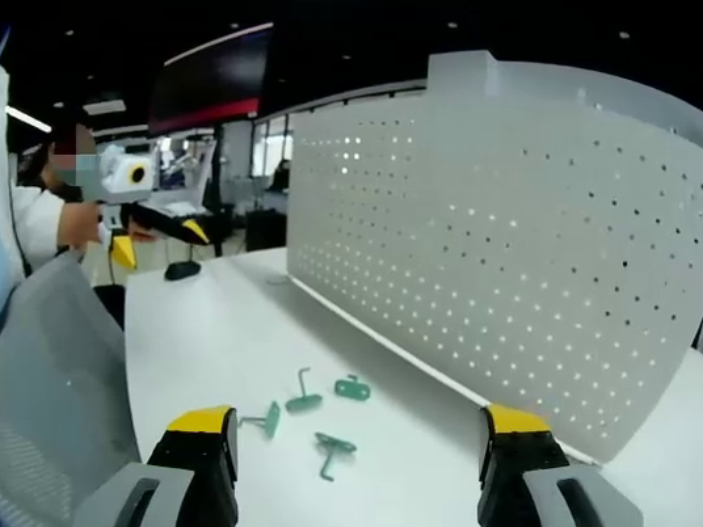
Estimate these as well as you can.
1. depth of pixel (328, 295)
53.1 cm
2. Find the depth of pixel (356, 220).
44.1 cm
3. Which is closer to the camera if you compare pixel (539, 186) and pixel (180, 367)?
pixel (539, 186)
